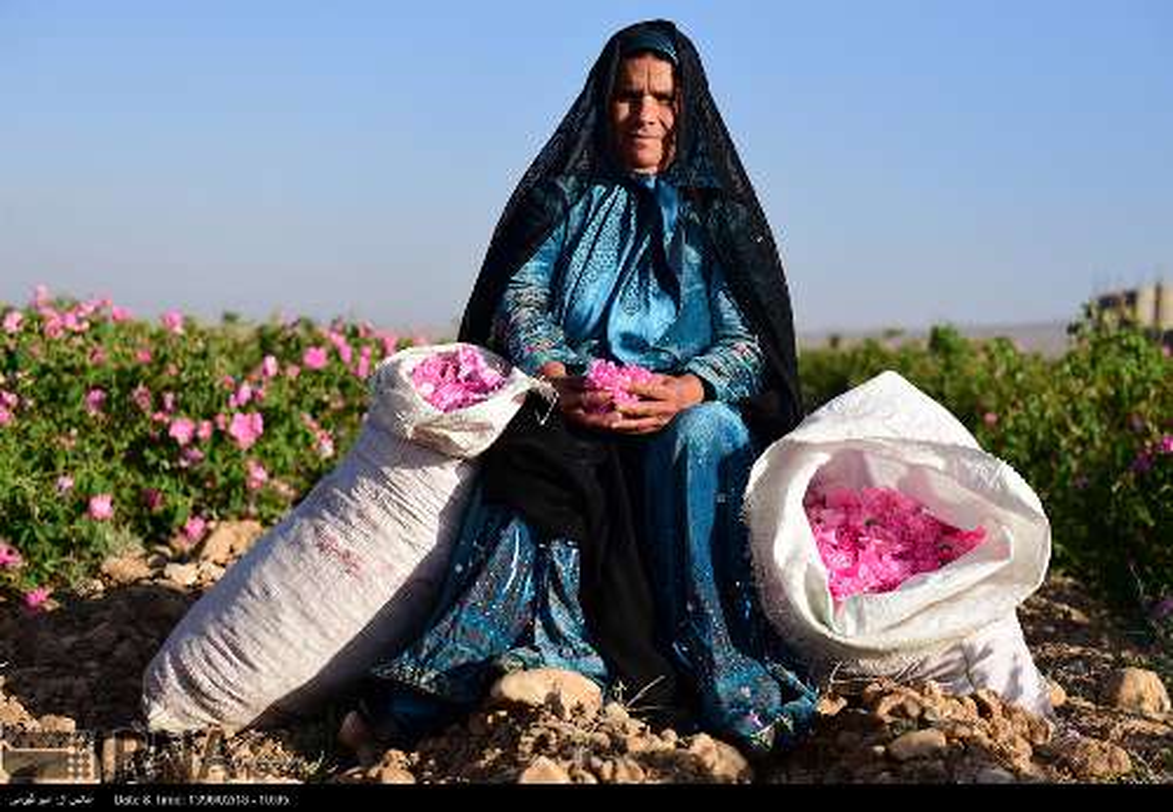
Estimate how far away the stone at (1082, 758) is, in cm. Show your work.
Edge pixels: (1043, 748), (1132, 770)
True size ≈ 20.8 cm
Size in the image = √((1132 − 1043)² + (770 − 748)²) = 92 px
Focal length ≈ 1720 px
Distance = focal length × true size ÷ size in the image = 1720 × 20.8 ÷ 92 = 388.9 cm
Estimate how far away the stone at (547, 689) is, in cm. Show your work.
Edge pixels: (496, 681), (603, 702)
True size ≈ 24.6 cm
Size in the image = √((603 − 496)² + (702 − 681)²) = 109 px
Distance = focal length × true size ÷ size in the image = 1720 × 24.6 ÷ 109 = 388.2 cm
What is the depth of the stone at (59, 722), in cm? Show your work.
Edge pixels: (39, 721), (76, 723)
True size ≈ 9.5 cm
Size in the image = √((76 − 39)² + (723 − 721)²) = 37 px
Distance = focal length × true size ÷ size in the image = 1720 × 9.5 ÷ 37 = 441.6 cm
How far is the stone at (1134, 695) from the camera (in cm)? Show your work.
Edge pixels: (1104, 687), (1172, 700)
True size ≈ 20.2 cm
Size in the image = √((1172 − 1104)² + (700 − 687)²) = 69 px
Distance = focal length × true size ÷ size in the image = 1720 × 20.2 ÷ 69 = 503.5 cm
